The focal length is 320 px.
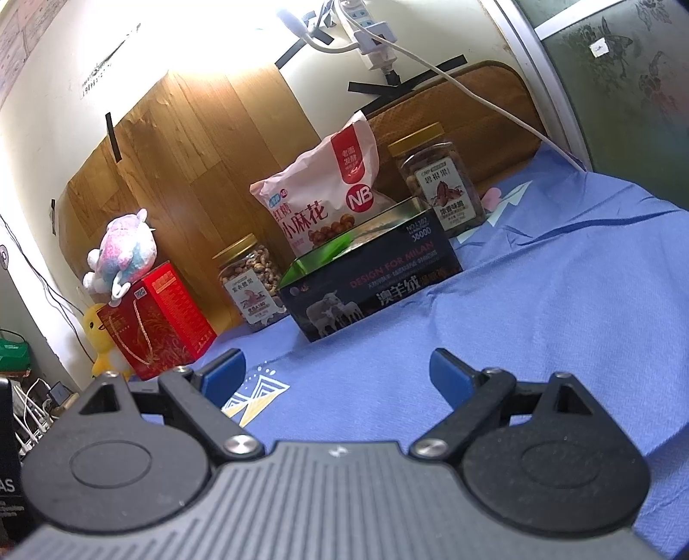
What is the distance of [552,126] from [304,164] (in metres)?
0.465

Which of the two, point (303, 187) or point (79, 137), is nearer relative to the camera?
point (303, 187)

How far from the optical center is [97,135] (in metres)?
0.554

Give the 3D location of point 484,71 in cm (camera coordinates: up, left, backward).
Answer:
(35.8, -26.2, -43.9)

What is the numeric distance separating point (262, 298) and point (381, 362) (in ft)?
1.040

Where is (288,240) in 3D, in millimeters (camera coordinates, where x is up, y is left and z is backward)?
(60, 82, -553)

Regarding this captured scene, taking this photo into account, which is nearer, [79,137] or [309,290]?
[309,290]

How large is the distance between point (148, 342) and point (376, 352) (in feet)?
1.584

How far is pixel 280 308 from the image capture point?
0.559 metres

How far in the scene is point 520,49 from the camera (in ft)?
1.293

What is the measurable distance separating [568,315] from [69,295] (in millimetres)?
1124

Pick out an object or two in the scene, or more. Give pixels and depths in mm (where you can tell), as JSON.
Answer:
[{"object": "pink snack bag", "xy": [323, 202], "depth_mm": 495}, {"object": "dark tin box", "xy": [374, 288], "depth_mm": 358}, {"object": "cable", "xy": [473, 95]}, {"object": "red gift box", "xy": [159, 318], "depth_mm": 553}]

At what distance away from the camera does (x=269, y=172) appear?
56.0 cm

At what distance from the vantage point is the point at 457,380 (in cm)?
10.2

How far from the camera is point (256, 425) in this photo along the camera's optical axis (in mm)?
289

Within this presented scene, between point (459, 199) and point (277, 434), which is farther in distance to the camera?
point (459, 199)

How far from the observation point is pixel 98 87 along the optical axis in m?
0.510

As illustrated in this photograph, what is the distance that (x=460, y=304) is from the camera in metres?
0.285
